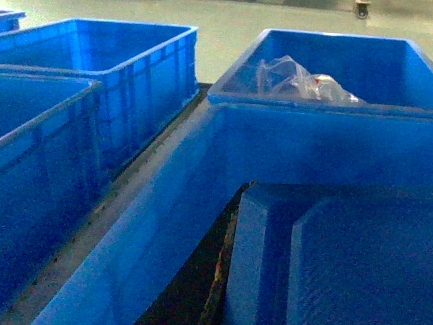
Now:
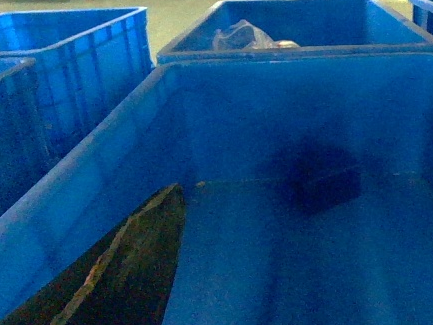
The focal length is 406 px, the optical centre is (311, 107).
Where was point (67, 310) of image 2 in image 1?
on the gripper
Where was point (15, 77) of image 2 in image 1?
[83, 99]
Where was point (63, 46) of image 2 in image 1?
[124, 68]
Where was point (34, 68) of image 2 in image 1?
[99, 90]
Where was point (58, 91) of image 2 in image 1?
[114, 109]
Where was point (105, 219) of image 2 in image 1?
[155, 258]
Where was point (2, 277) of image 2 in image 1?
[82, 319]
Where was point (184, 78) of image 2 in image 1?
[231, 119]
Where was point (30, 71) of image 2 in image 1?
[95, 93]
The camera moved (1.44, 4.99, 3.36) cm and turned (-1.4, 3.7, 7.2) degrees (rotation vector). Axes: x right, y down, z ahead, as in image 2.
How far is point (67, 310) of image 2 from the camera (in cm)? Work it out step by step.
In image 1: it moves with the camera, so can't triangulate
Estimated depth ≈ 6.4 cm
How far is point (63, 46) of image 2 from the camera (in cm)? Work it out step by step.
In image 1: (124, 68)
Lens distortion: small
Without the rotation = (124, 68) rotated by (1.4, -3.7, -7.2) degrees = (87, 83)
Disparity in y = 83 - 46 = 37 px
Pixels from centre = 83 - 107 = -24 px
Depth = (focal length × move down - pixels from centre × move ahead) / disparity = (406 × 4.99 - (-24) × 3.36) / 37 = (2025.94 - (-80.64)) / 37 = 2106.58 / 37 = 56.9 cm
